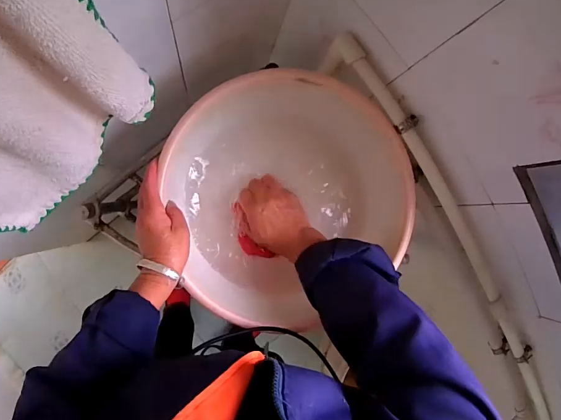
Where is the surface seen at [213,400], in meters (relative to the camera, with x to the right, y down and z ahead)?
(-0.042, 0.122, 0.219)

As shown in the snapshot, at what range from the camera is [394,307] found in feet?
1.199

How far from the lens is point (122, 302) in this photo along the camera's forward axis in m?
0.383

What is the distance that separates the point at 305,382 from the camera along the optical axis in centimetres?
26.4

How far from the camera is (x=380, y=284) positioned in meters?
0.395

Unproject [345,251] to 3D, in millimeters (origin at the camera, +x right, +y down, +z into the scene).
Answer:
(77, 49, 447)

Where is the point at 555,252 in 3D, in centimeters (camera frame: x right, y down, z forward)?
(33.8, 4.4, 37.4)

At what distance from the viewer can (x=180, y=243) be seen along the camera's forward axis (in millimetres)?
423

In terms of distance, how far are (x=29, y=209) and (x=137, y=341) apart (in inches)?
7.32

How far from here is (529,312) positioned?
47.6 centimetres

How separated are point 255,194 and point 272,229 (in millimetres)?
56

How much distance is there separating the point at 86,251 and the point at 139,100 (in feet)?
3.455

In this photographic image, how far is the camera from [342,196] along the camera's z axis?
58.3 cm

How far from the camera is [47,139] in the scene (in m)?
0.219

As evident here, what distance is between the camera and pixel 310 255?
18.70 inches
